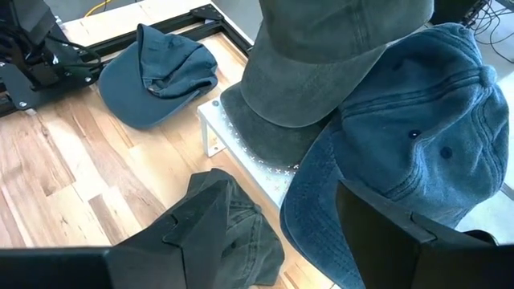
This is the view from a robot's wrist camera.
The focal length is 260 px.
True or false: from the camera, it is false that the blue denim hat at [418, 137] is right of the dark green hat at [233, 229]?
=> false
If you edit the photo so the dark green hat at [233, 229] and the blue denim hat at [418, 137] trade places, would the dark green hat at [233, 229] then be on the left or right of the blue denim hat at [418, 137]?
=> right
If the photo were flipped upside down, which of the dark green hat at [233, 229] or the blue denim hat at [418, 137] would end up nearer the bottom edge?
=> the blue denim hat
